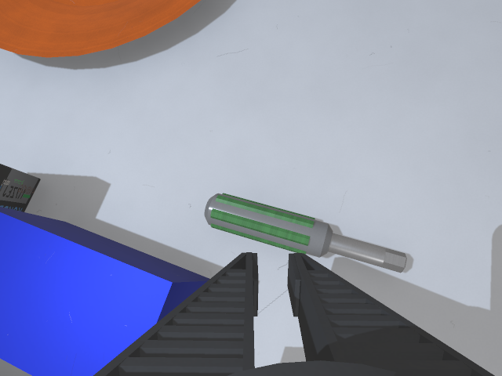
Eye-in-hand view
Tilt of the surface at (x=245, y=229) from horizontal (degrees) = 53
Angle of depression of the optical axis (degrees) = 73
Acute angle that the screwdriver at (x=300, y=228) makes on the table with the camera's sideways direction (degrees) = 17
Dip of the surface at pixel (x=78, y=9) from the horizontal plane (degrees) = 17
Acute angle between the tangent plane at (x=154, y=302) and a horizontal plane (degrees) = 0
